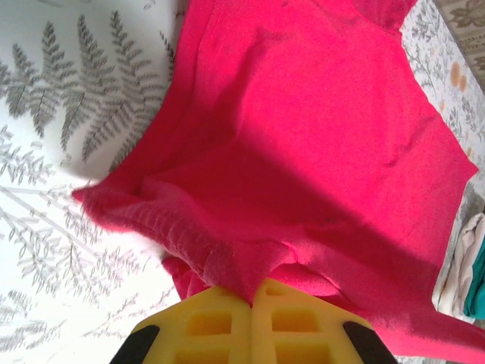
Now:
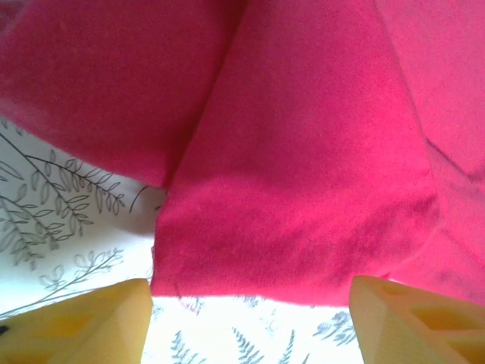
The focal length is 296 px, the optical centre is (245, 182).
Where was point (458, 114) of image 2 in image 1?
[330, 175]
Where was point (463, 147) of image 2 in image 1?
[339, 194]
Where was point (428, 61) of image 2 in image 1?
[302, 153]
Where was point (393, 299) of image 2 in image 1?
[264, 294]
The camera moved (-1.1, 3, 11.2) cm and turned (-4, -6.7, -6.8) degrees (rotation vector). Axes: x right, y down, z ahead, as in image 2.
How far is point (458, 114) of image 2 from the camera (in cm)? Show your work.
Match in image 1: (330, 175)
Lens distortion: small
Without the rotation = (330, 175) rotated by (4, 6.7, 6.8) degrees = (371, 166)
Shift in x = 371 - 458 = -87 px
Pixels from centre = 371 - 245 = 126 px
Depth = (focal length × move right - pixels from centre × move ahead) / shift = (296 × (-1.1) - 126 × 11.2) / (-87) = (-325.6 - 1411.2) / (-87) = -1736.8 / (-87) = 20.0 cm
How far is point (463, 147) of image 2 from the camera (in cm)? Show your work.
Match in image 1: (339, 194)
Lens distortion: small
Without the rotation = (339, 194) rotated by (4, 6.7, 6.8) degrees = (378, 187)
Shift in x = 378 - 463 = -85 px
Pixels from centre = 378 - 245 = 133 px
Depth = (focal length × move right - pixels from centre × move ahead) / shift = (296 × (-1.1) - 133 × 11.2) / (-85) = (-325.6 - 1489.6) / (-85) = -1815.2 / (-85) = 21.4 cm
